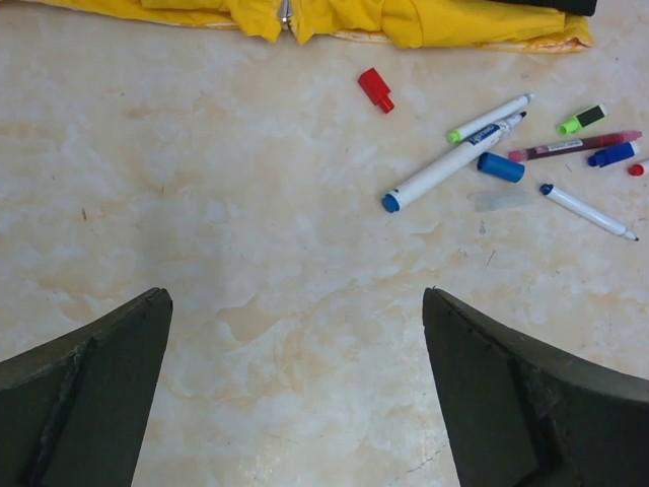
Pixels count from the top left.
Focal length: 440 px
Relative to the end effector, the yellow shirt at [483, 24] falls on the right.
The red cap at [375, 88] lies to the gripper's right.
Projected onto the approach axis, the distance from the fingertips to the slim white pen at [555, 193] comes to 164 millimeters.
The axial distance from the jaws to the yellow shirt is 250 millimeters.
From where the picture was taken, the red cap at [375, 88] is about 325 millimeters away.
